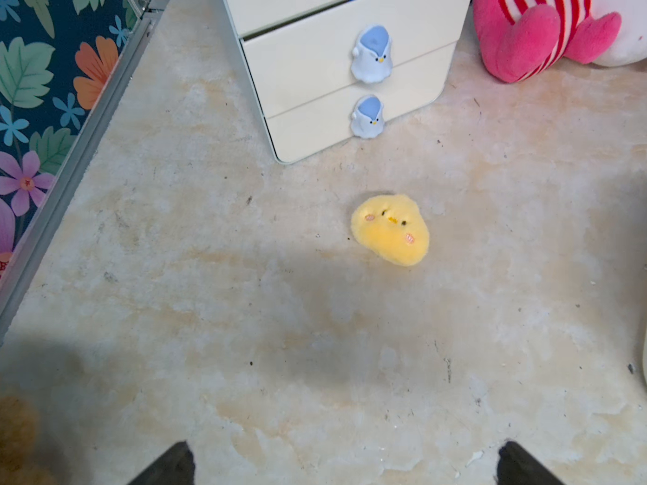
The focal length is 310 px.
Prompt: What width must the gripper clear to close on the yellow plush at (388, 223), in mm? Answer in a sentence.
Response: To grasp the yellow plush at (388, 223), the gripper must open about 62 mm.

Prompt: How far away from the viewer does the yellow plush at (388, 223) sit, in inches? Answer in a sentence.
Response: Relative to the camera, the yellow plush at (388, 223) sits at a depth of 9 in.

